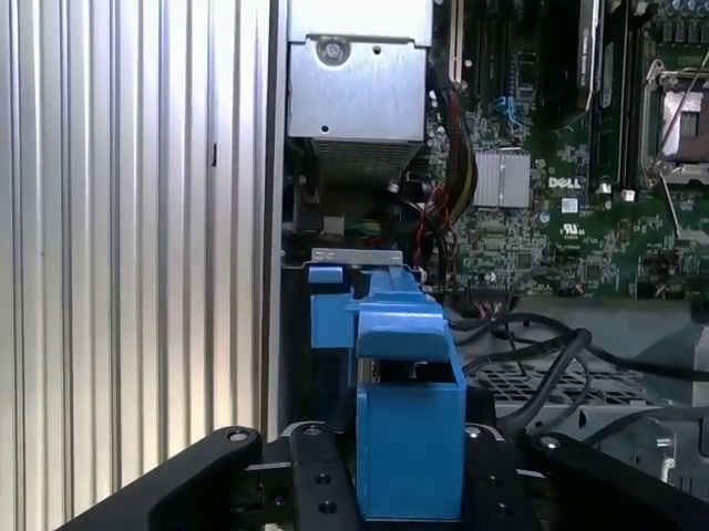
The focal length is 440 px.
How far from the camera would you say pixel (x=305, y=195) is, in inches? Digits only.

9.2

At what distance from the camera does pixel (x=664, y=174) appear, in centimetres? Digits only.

34.6

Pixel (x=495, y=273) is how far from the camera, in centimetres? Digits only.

35.0

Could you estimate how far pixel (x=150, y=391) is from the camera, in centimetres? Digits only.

36.4

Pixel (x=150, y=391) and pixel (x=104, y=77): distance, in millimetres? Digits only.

261

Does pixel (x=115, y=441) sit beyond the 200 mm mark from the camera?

Yes

